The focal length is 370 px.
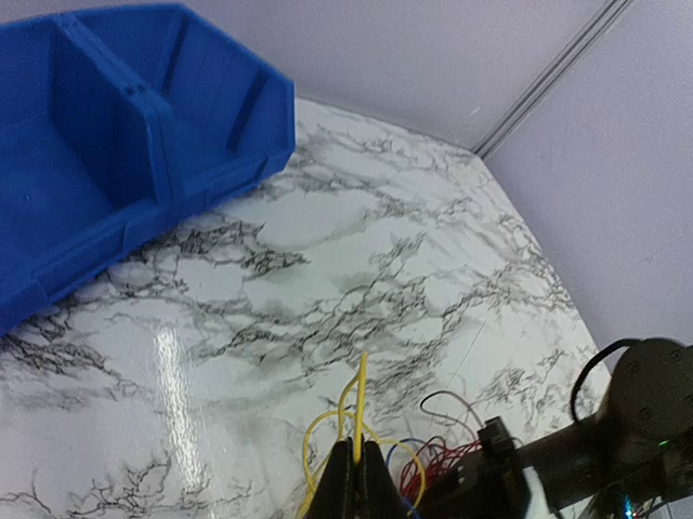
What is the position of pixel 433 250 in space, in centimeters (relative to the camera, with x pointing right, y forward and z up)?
(10.5, 47.0, 2.1)

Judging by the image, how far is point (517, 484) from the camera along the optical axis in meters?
0.176

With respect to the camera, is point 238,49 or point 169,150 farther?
point 238,49

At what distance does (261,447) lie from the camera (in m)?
0.226

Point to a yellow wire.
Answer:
[360, 402]

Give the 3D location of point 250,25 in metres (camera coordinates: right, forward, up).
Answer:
(-0.146, 0.428, 0.343)

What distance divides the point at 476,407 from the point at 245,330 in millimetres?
245

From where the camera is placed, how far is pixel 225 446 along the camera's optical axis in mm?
214

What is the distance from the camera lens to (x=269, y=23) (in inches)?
17.16

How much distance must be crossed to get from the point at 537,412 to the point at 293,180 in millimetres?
410

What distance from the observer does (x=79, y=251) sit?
0.183m

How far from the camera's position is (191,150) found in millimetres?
349

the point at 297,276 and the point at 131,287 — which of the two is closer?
the point at 131,287

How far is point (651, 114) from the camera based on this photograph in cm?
51.9

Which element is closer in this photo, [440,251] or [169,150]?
[169,150]

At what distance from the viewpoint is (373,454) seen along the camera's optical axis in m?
0.083

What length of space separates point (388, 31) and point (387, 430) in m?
0.567

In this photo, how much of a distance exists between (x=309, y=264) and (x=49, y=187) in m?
0.257
